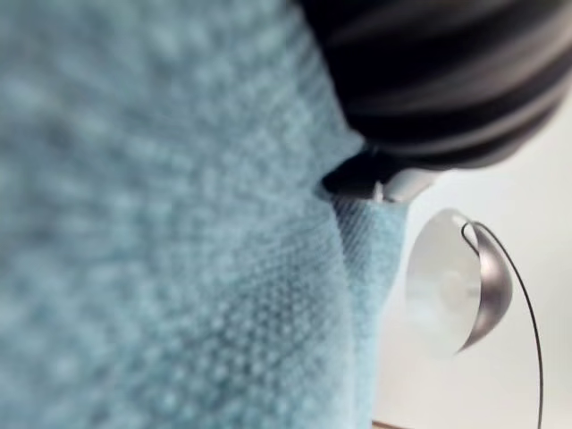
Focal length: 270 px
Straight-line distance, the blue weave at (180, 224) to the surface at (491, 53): 5.8 centimeters.
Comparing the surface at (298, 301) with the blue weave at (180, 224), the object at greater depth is the surface at (298, 301).
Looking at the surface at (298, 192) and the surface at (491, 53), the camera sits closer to the surface at (491, 53).
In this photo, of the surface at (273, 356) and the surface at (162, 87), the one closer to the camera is the surface at (162, 87).
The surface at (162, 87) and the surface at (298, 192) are 3.4 centimeters apart.
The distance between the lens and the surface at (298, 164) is 5.9 centimeters.
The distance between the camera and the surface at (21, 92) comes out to 3.4 centimeters.
